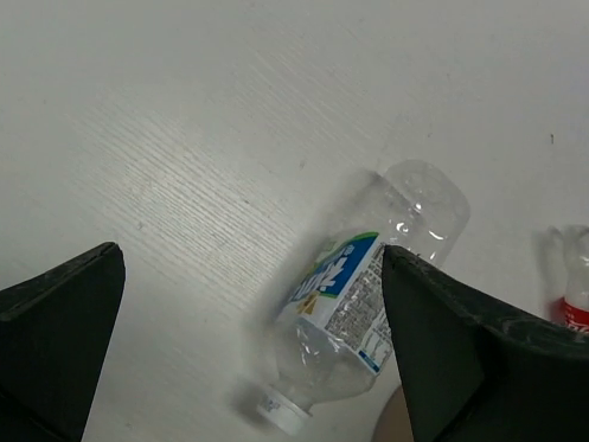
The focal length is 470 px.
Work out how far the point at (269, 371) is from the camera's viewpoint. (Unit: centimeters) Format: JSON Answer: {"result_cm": 32.3}
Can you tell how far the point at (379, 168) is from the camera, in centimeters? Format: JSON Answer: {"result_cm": 37.1}
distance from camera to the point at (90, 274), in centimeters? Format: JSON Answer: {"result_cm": 11.9}
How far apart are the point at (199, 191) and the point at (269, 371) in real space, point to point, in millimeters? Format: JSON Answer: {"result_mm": 132}
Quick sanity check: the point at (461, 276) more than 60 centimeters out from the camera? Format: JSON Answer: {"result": false}
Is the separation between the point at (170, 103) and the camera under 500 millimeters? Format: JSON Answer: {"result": true}
